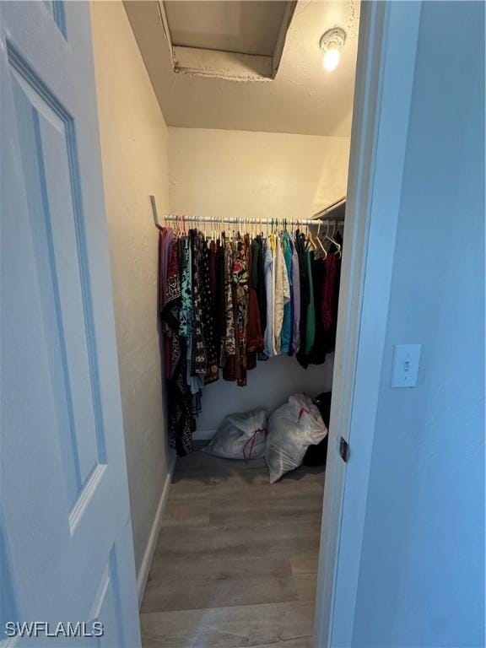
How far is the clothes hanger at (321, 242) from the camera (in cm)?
191.6
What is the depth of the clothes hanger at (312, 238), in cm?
190.7
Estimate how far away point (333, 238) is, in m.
1.871
